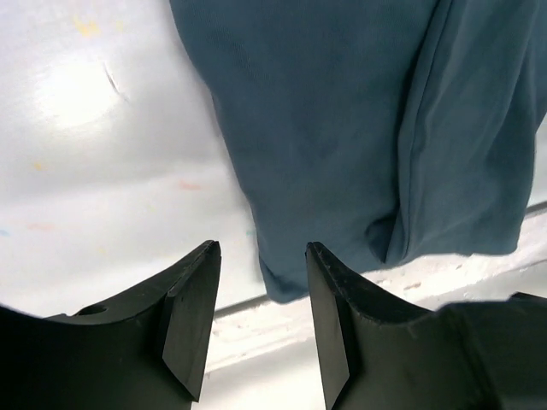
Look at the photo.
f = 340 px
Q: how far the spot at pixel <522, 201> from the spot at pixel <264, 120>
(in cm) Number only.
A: 19.5
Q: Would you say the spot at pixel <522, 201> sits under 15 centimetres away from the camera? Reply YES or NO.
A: NO
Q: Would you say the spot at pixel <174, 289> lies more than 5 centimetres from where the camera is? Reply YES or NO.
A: YES
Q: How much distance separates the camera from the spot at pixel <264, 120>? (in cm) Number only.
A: 15.6
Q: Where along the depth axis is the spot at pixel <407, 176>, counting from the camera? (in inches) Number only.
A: 7.5
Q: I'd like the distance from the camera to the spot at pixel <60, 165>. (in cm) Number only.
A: 16.0
